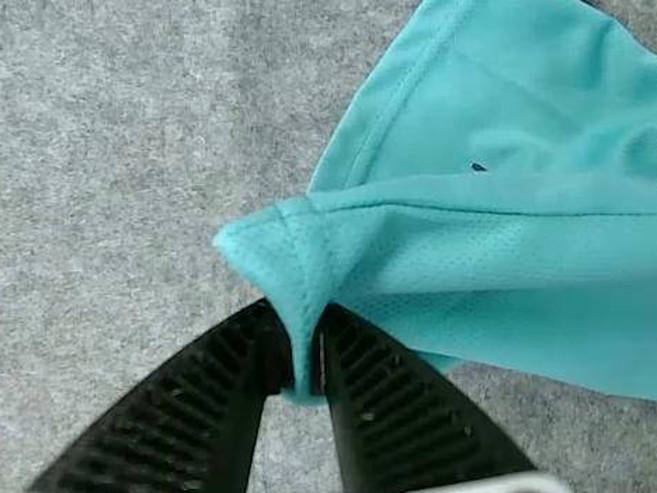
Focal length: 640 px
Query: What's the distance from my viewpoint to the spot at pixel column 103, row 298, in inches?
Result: Its depth is about 11.7 inches.
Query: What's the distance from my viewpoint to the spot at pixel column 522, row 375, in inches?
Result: Its depth is about 10.8 inches.
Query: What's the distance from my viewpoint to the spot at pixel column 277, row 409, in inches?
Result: Its depth is about 11.2 inches.
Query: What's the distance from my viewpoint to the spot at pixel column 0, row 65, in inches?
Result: Its depth is about 11.8 inches.
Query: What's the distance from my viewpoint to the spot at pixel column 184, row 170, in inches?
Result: Its depth is about 11.2 inches.
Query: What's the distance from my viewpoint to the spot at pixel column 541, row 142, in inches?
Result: Its depth is about 9.7 inches.
